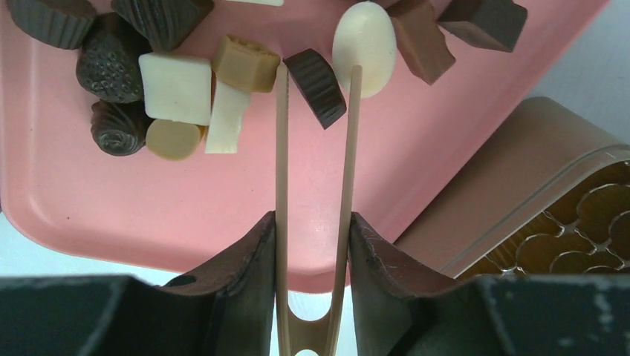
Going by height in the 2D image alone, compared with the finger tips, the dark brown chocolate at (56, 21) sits higher.
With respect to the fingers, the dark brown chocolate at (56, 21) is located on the left.
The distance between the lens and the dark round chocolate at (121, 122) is 0.141 m.
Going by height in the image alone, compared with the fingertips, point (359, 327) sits lower.
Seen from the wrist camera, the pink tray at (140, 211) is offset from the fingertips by 0.103 m to the left.
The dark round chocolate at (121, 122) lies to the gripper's left.
